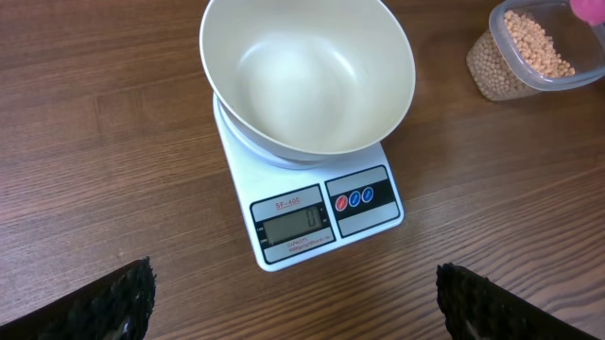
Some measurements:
the white scale @ (x=319, y=207) ahead of fingertips along the approach axis - 16.8cm
left/right shift for the display @ (x=297, y=223) - left: 0.5cm
lateral correction for the white scale @ (x=319, y=207) - right
gripper advance needed to reach the display @ (x=297, y=223) - 15.5cm
